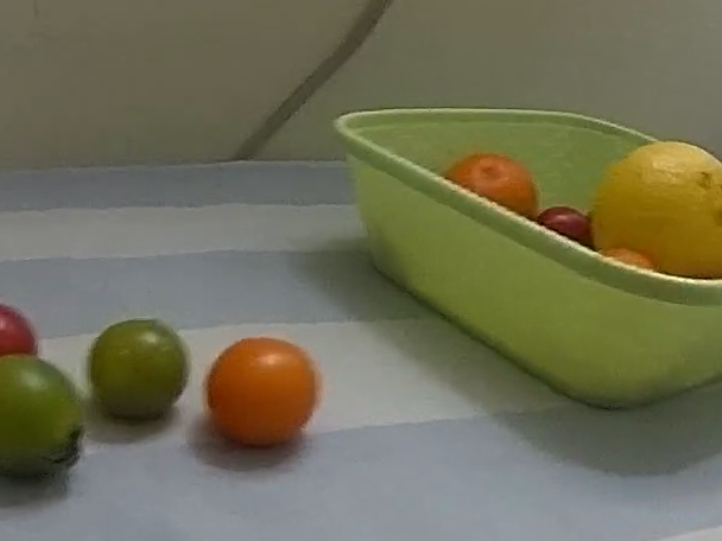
Wiping the photo from its left edge toward its right edge, which gets reached sooner, the yellow lemon or the orange tomato seen at [261, 390]?
[a] the orange tomato
[b] the yellow lemon
-> a
If the robot grabbed the orange tomato seen at [261, 390] when it meant to grab the yellow lemon, did it err to the left or right?
[a] right
[b] left
-> b
